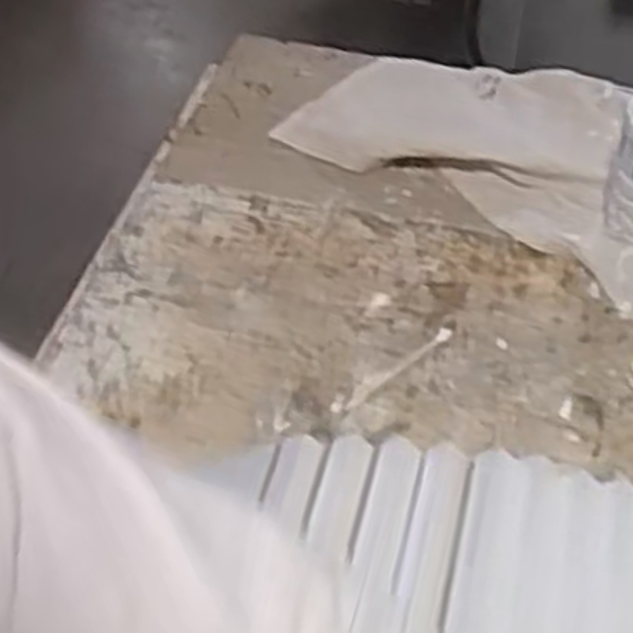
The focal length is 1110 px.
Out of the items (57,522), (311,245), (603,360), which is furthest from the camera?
(311,245)

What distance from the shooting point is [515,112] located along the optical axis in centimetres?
73.1

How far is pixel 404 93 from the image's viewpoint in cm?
75.1

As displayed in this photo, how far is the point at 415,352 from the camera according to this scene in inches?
22.78

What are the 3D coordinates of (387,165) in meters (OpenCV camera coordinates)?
(0.044, -0.094, 0.685)

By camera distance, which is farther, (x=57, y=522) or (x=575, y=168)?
(x=575, y=168)

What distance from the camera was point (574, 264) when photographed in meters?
0.618

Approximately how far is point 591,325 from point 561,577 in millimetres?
185

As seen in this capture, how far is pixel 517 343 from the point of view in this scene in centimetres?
58.5

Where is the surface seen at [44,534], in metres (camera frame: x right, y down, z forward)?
(-0.053, 0.042, 0.233)

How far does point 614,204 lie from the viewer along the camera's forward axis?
2.044 ft

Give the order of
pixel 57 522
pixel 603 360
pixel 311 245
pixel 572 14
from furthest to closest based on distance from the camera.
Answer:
pixel 572 14 > pixel 311 245 > pixel 603 360 > pixel 57 522

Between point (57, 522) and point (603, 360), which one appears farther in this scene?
point (603, 360)

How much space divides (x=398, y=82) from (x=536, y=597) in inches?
16.54

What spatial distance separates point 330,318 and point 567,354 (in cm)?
12.7

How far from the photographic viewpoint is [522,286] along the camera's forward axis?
0.614 meters

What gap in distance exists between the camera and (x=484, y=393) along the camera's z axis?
1.845 feet

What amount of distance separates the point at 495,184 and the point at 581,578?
301 millimetres

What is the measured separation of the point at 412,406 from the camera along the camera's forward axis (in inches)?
22.15

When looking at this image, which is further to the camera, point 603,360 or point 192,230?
point 192,230

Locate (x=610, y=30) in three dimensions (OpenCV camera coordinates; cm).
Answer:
(45.5, -44.1, 165.5)

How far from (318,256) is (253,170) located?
0.305ft

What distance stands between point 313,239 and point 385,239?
42mm
